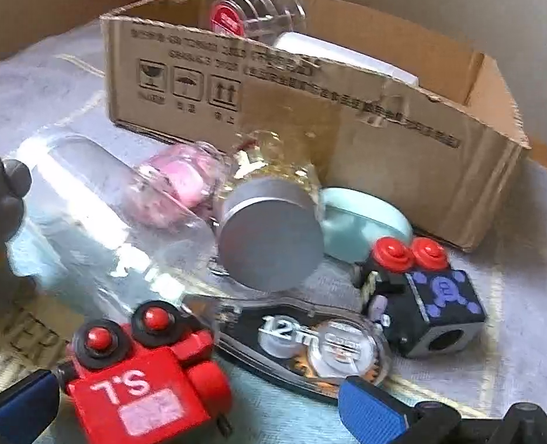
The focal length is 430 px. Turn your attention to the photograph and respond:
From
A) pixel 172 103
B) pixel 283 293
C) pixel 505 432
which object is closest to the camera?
pixel 505 432

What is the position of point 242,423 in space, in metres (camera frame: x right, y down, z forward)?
(-0.009, 0.072, 0.145)

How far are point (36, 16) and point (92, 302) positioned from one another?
2.041 feet

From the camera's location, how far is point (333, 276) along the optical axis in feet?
0.69

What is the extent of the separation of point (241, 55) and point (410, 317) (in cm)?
15.4

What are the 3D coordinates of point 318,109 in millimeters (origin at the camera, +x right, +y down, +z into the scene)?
(25, -59, 223)

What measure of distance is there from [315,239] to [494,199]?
11.9cm

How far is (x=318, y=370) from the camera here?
6.30 inches

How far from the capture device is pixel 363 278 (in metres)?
0.19

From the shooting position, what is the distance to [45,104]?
0.29 meters

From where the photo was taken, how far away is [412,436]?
7.6 cm

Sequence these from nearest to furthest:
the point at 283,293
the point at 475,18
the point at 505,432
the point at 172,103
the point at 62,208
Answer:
the point at 505,432 → the point at 62,208 → the point at 283,293 → the point at 172,103 → the point at 475,18

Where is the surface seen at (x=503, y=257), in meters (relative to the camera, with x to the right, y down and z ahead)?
(0.150, 0.018, 0.253)

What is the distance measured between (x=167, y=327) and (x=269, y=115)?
5.51 inches

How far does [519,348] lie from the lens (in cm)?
19.9

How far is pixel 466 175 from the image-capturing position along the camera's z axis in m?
0.21

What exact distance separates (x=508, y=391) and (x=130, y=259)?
18.2cm

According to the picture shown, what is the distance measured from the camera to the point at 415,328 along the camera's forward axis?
167 millimetres

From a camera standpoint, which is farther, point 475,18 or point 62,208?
point 475,18

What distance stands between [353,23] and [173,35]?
9.93 inches

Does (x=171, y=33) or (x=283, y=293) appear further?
(x=171, y=33)

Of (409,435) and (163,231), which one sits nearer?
(409,435)

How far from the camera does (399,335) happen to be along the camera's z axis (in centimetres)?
17.1
